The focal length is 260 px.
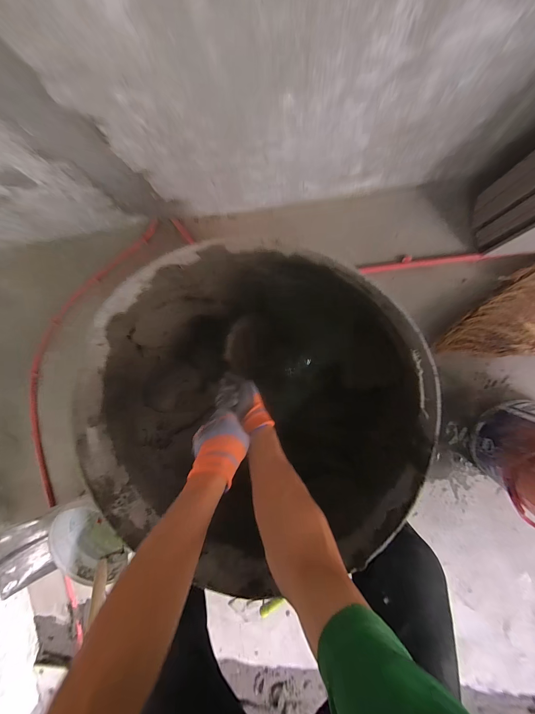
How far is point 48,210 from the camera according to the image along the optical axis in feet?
2.28

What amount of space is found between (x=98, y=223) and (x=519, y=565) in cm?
162.8

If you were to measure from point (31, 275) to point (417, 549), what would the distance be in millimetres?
1284

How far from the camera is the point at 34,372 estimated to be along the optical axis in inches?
35.64

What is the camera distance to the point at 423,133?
51.0cm

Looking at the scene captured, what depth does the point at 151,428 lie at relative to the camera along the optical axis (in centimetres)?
60.3

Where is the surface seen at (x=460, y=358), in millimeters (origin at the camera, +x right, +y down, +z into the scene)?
(537, 3, 714)

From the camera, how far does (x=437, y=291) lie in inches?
29.86

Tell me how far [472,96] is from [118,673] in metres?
0.85

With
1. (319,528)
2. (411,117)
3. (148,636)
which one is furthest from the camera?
(411,117)

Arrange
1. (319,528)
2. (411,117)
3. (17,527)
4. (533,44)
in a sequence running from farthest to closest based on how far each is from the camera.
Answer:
(17,527) → (411,117) → (533,44) → (319,528)

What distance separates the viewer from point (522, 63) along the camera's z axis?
0.38 m

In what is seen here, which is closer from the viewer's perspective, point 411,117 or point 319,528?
point 319,528

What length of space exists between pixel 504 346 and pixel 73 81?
3.364 ft

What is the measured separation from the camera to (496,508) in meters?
0.78

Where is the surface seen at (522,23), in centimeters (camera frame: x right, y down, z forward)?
(31.8, -41.7, 32.1)

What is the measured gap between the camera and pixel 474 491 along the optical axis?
788 mm

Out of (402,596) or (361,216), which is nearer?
(402,596)

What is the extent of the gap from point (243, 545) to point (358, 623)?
0.33 m

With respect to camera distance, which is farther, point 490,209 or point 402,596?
point 490,209

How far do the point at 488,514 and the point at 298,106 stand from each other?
1145 mm

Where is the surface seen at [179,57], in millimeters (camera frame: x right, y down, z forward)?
(-113, -386, 332)

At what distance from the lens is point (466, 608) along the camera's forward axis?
32.76 inches
